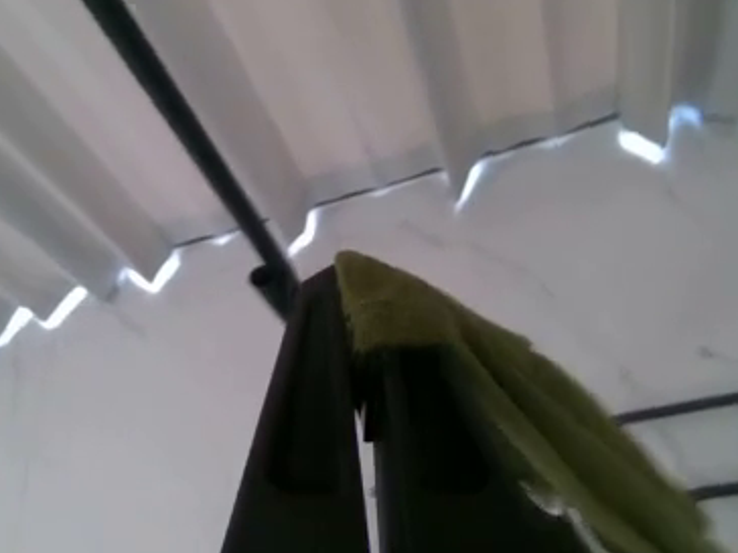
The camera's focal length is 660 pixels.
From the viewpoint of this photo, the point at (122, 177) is 59.2in away.
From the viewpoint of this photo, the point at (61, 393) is 62.3in away.
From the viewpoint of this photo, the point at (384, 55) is 52.2in away.
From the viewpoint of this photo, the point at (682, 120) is 59.5in away.
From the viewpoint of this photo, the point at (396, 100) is 56.0in away.
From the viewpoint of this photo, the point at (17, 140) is 50.3in away.
